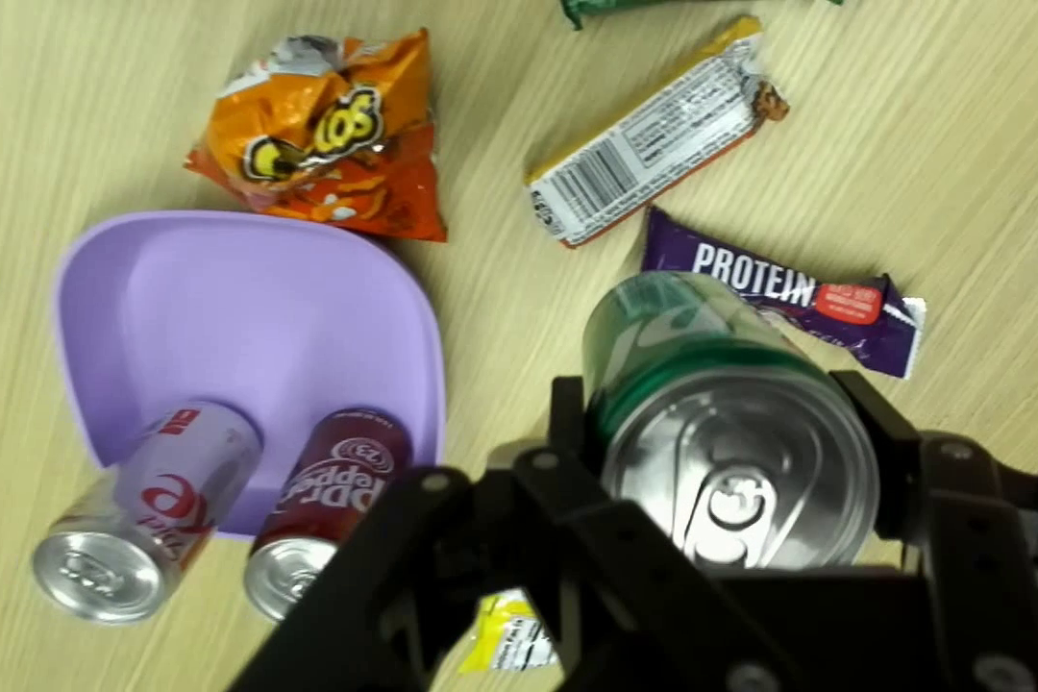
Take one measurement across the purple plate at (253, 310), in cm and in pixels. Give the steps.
True size ≈ 18.3 cm
Edges: (64, 374), (442, 374)
Apparent size = 442 - 64 = 378 px
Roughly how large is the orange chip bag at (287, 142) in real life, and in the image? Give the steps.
True size ≈ 10.8 cm
Edges: (193, 148), (433, 135)
Apparent size = √((433 - 193)² + (148 - 135)²) = 240 px
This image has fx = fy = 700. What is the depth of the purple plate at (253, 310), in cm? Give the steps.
Depth = focal length · true size / apparent size = 700 · 18.3 / 378 = 33.9 cm
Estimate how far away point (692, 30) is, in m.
0.310
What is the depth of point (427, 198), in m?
0.325
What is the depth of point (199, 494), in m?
0.334
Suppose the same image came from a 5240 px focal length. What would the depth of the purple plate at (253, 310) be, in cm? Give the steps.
Depth = focal length · true size / apparent size = 5240 · 18.3 / 378 = 253.7 cm
